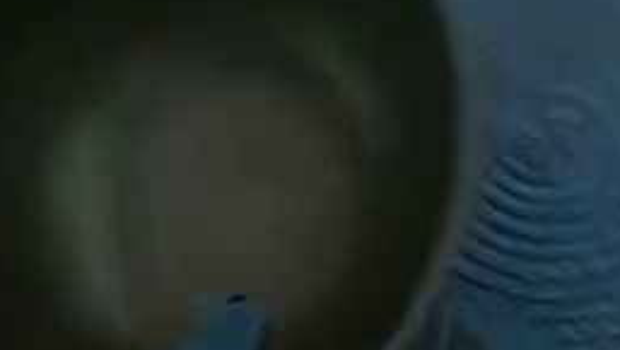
Q: I'm trying to tell which is farther from the camera, the spot at (78, 143) or the spot at (611, 259).
A: the spot at (78, 143)
Q: depth of the spot at (90, 271)
A: about 234mm
Q: distance from camera to the spot at (307, 153)?
A: about 232mm
Q: I want to know how far the spot at (510, 232) is from the camera.
A: about 215mm
Q: depth from camera for the spot at (312, 121)
A: about 233mm
Q: From the camera, how far is the spot at (240, 283)?
A: about 228mm
